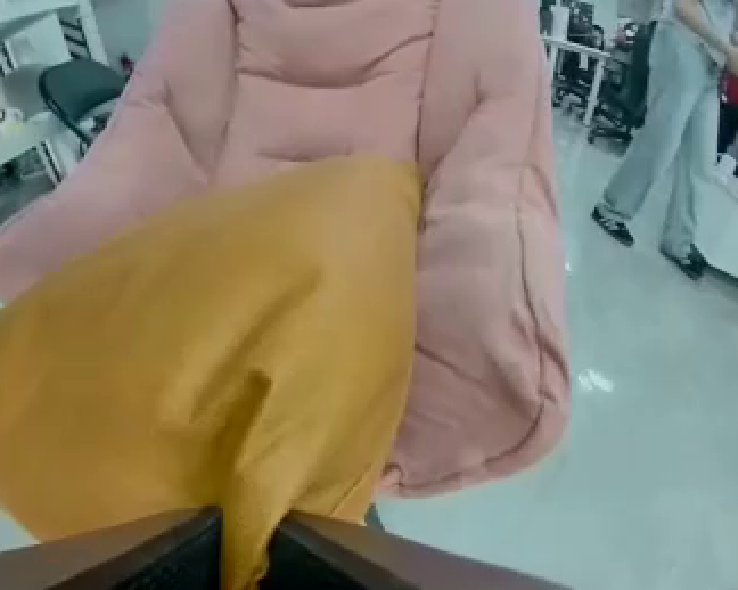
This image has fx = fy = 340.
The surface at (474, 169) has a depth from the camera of 37 centimetres.
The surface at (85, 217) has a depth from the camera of 34 centimetres.
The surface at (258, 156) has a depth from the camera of 58 centimetres.
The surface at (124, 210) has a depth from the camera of 39 centimetres.
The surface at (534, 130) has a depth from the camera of 38 centimetres.
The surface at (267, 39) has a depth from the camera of 54 centimetres.
